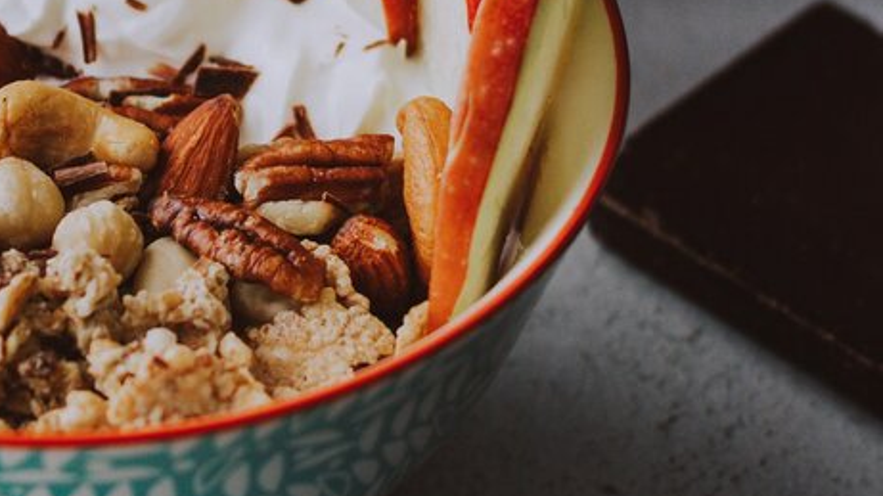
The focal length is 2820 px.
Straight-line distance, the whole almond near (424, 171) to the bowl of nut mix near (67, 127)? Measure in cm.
Roughly 4.8 cm.

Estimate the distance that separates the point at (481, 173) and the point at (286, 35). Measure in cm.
Roughly 5.9 cm.

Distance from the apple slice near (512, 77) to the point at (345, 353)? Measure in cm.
Roughly 4.0 cm.

